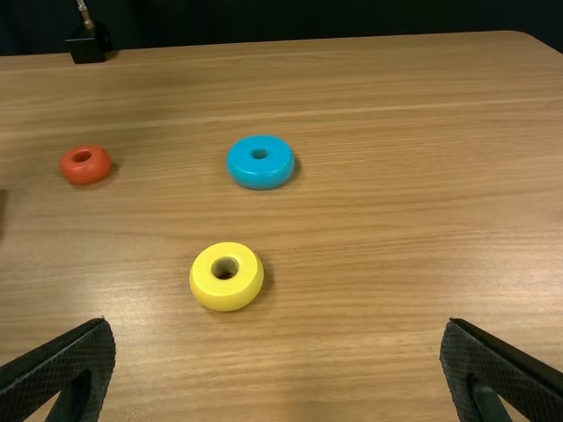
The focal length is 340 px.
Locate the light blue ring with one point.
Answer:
(259, 178)

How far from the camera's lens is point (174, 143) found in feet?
1.185

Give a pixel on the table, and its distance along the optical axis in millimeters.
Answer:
(397, 221), 278 millimeters

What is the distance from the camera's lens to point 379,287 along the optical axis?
0.235 metres

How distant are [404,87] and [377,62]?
0.260 ft

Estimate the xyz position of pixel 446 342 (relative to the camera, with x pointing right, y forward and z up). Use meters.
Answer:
(0.046, 0.092, -0.035)

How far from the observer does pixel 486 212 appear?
28.3 centimetres

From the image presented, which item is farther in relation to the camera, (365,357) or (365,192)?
(365,192)

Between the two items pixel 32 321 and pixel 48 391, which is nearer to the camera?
pixel 48 391

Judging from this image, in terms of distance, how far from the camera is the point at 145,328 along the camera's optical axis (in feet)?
0.717

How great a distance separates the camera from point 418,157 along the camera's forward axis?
0.336 metres

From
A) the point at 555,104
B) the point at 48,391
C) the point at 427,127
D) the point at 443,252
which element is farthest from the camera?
the point at 555,104

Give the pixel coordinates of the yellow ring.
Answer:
(207, 282)

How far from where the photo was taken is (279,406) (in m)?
0.185

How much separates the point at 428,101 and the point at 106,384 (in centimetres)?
43.6

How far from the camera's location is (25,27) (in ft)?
1.872

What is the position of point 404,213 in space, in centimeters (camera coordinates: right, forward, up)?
(10.7, 28.4, -0.1)

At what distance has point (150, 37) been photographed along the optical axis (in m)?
0.614

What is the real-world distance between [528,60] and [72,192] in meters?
0.616

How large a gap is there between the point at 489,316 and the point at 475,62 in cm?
41.8
